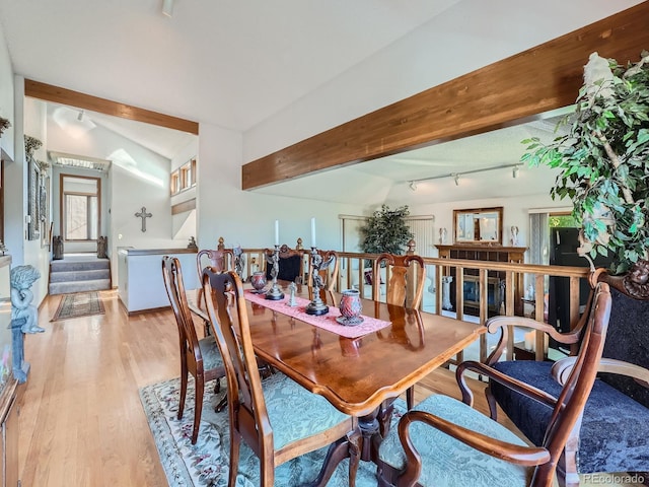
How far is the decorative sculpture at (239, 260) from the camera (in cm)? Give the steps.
Edges: (238, 245), (241, 277)
Physical span ~ 25.6 cm
Span in the image = sqrt((241 - 238)**2 + (277 - 245)**2) = 32 px
Focal length ~ 290 px
Distance from the camera = focal length * physical span / span in the image = 290 * 25.6 / 32 = 232.0 cm
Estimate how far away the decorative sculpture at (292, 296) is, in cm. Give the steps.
Edges: (292, 281), (292, 307)
Physical span ~ 16.6 cm
Span in the image = 307 - 281 = 26 px
Distance from the camera = focal length * physical span / span in the image = 290 * 16.6 / 26 = 185.2 cm
